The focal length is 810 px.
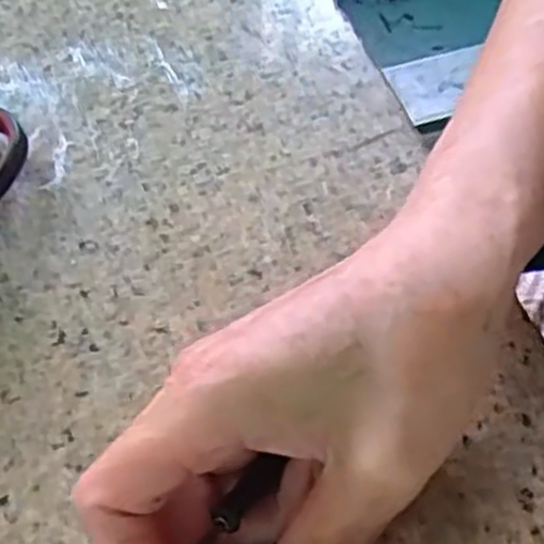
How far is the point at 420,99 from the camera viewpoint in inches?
40.85

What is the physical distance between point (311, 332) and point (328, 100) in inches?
6.22

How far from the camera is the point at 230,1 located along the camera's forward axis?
1.134ft

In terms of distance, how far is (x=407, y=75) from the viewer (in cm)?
105.1

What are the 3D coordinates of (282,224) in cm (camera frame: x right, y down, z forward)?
(0.4, -1.6, 28.3)

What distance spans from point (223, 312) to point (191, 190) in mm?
52

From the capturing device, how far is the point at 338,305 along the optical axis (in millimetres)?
185

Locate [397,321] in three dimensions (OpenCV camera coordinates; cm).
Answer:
(2.8, 1.1, 18.0)

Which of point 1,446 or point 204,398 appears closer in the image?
point 204,398

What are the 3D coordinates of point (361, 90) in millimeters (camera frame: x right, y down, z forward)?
(35, -71, 318)

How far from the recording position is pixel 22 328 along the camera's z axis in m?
0.26

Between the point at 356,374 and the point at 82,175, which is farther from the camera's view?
the point at 82,175

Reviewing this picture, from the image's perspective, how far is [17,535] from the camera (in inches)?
8.84

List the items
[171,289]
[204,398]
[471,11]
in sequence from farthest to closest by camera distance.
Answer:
[471,11] → [171,289] → [204,398]

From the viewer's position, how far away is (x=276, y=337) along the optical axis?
0.593 ft

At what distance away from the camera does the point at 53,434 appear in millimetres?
241

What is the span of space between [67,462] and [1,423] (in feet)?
0.08

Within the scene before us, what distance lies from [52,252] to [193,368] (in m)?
0.12

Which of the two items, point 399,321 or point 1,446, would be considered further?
point 1,446

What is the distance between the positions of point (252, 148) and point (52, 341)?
103mm

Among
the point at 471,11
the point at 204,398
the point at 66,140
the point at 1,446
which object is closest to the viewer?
the point at 204,398

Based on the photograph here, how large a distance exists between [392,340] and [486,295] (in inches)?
1.03

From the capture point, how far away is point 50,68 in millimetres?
321
